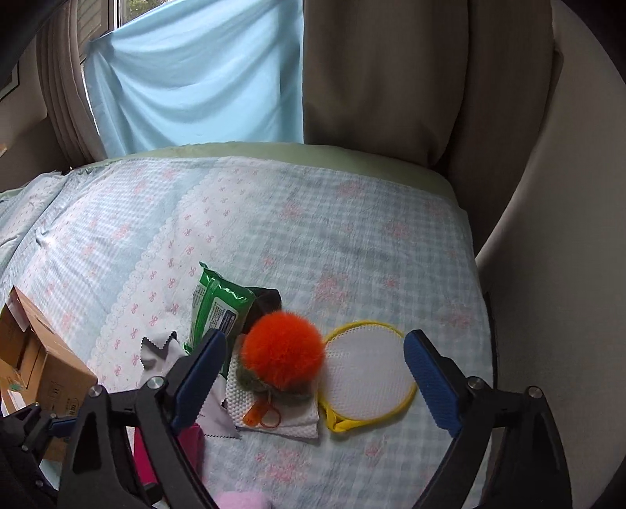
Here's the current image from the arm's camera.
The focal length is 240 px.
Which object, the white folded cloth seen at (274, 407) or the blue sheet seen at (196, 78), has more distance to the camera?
The blue sheet.

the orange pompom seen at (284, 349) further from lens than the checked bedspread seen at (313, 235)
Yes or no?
No.

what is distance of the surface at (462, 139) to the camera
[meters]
~0.400 m.

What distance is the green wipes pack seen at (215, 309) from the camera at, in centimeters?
~21.3 cm.

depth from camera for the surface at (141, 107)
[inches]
~27.9 in.

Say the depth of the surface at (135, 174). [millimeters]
~535 mm.

